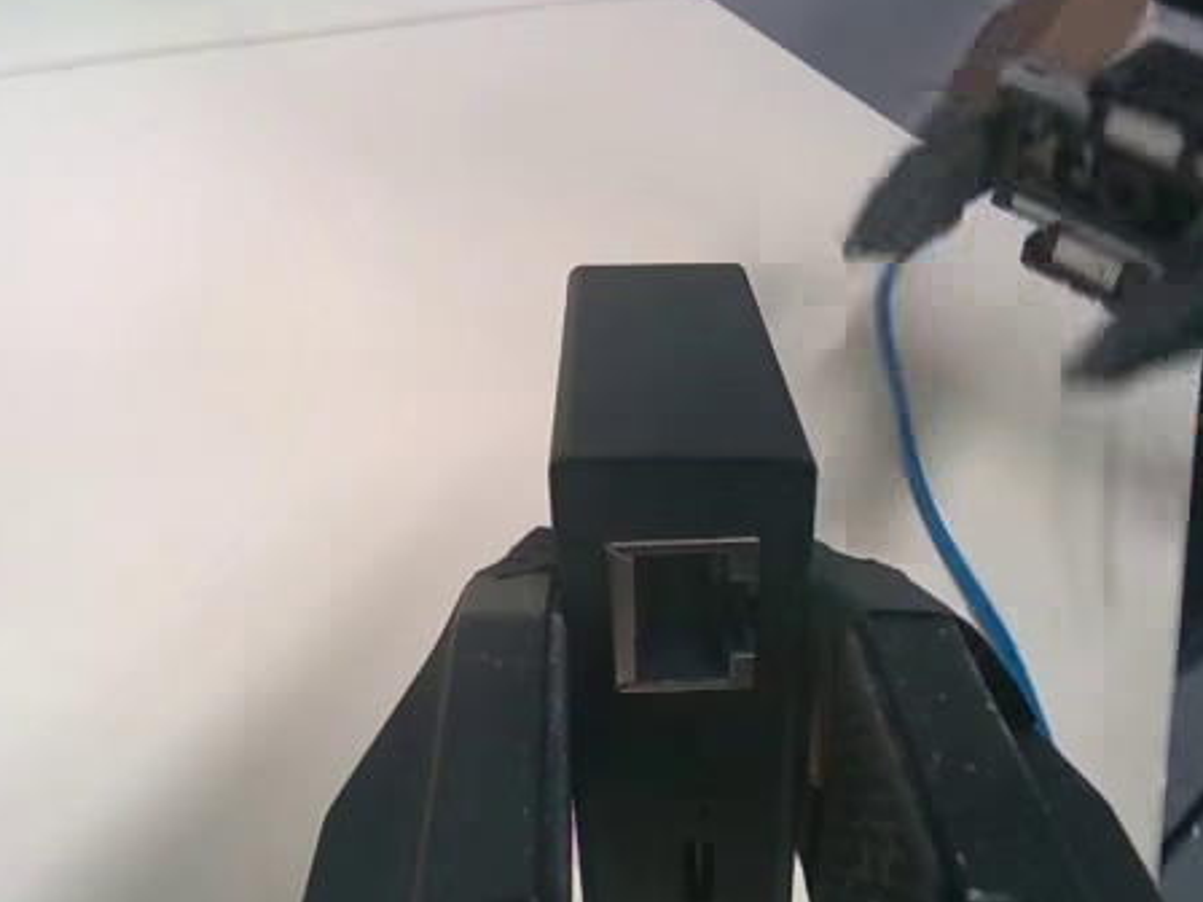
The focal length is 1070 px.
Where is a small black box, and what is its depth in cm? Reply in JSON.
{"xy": [680, 449], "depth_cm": 7.8}
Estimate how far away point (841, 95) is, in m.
0.670
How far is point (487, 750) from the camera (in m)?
0.066
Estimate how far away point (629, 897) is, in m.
0.091
